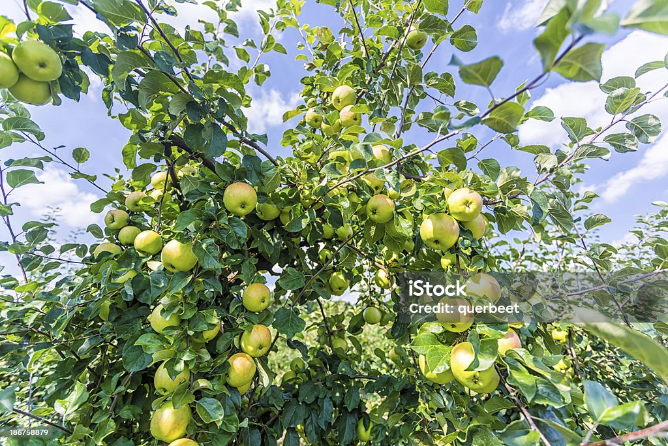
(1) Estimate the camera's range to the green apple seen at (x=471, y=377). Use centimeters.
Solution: 50.0 cm.
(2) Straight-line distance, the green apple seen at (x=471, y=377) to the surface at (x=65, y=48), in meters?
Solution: 0.747 m.
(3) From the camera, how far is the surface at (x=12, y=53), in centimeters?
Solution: 52.3 cm.
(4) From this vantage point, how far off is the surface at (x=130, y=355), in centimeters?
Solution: 65.5 cm.
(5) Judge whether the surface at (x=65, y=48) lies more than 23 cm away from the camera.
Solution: Yes.
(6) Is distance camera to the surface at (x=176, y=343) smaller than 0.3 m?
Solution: No.
